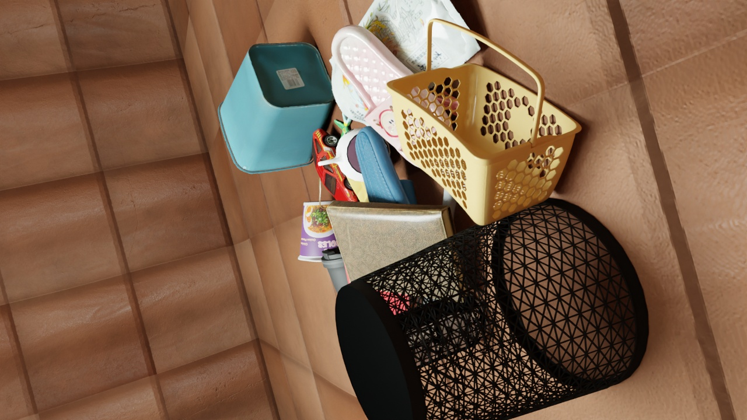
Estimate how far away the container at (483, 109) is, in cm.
55.7
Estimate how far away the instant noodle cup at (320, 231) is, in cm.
115.8
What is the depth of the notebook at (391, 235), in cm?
77.9
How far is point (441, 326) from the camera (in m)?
0.718
